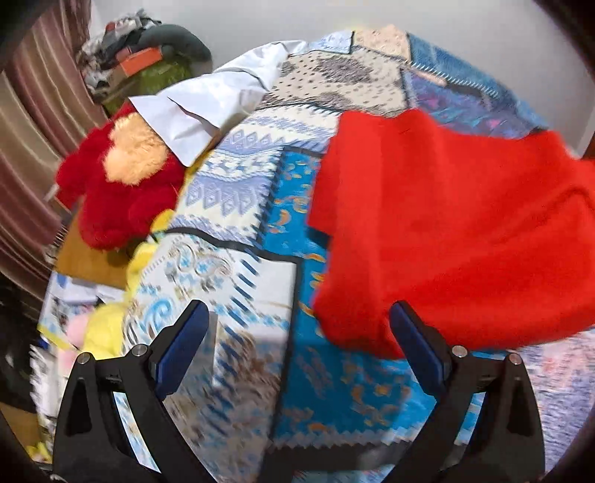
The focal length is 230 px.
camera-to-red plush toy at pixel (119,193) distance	227 mm
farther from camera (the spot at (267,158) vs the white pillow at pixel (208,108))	the white pillow at pixel (208,108)
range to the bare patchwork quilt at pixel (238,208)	183 mm
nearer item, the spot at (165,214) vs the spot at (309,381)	the spot at (309,381)
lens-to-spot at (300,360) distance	134 mm
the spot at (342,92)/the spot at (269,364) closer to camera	the spot at (269,364)
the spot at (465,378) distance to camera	49 mm
